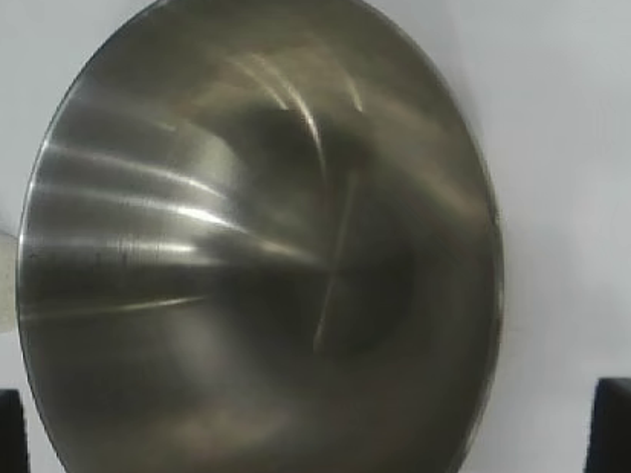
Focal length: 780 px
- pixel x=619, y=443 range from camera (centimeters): 11
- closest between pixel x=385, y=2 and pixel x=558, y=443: pixel x=558, y=443
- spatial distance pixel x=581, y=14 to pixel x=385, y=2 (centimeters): 9
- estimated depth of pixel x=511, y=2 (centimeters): 34
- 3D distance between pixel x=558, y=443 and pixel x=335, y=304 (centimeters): 10
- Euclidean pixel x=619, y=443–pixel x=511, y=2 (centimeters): 26
